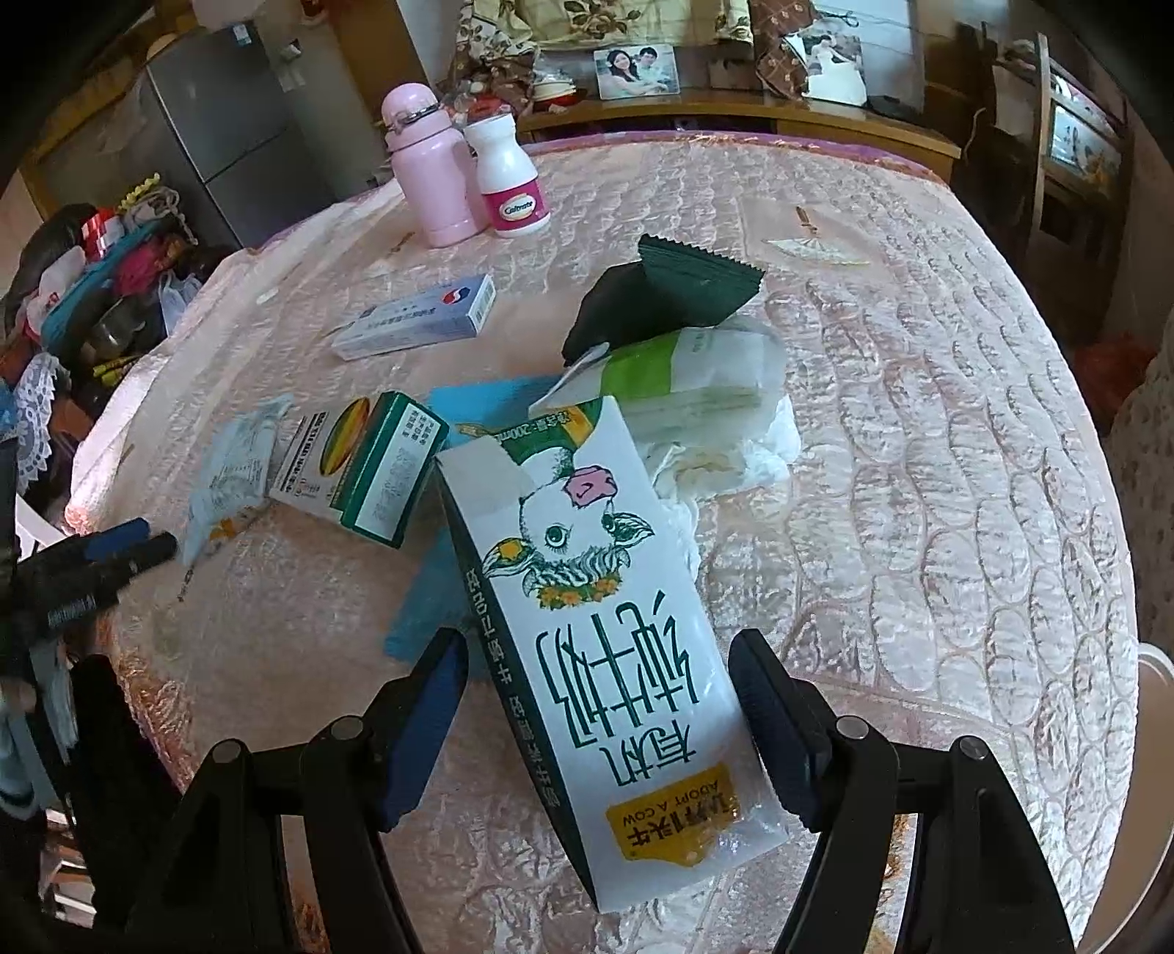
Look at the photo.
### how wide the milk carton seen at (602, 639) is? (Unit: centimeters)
5 centimeters

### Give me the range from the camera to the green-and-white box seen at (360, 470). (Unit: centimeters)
13 centimeters

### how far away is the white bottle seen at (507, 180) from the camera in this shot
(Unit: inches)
11 inches

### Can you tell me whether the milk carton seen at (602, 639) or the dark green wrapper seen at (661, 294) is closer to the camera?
the milk carton

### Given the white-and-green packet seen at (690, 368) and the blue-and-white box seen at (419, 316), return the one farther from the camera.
the blue-and-white box

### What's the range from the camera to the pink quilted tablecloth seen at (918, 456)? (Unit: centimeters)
15 centimeters

